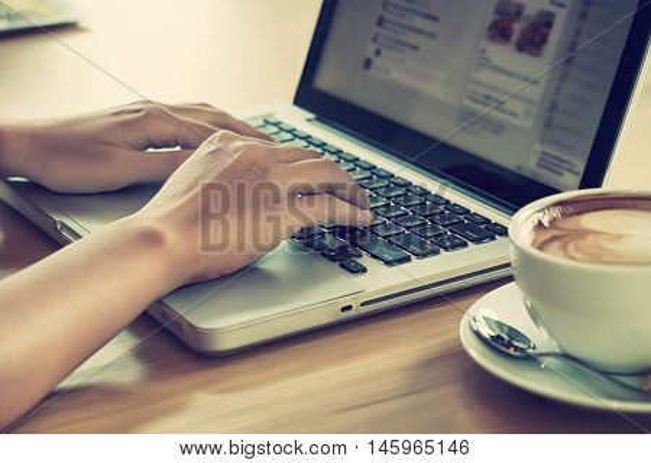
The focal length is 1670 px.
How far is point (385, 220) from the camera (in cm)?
119.1
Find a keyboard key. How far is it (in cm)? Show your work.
Location: (381, 249)
Opposite edges: (355, 238), (408, 261)
Size in pixels = √((408 - 355)² + (261 - 238)²) = 58 px
Physical size ≈ 4.0 cm
Depth = focal length × physical size / size in pixels = 1670 × 4.0 / 58 = 115.2 cm
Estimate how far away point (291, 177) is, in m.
1.148
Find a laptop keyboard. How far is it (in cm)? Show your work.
Location: (392, 210)
Opposite edges: (253, 123), (488, 242)
Size in pixels = √((488 - 253)² + (242 - 123)²) = 263 px
Physical size ≈ 18.6 cm
Depth = focal length × physical size / size in pixels = 1670 × 18.6 / 263 = 118.1 cm
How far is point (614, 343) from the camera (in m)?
0.966
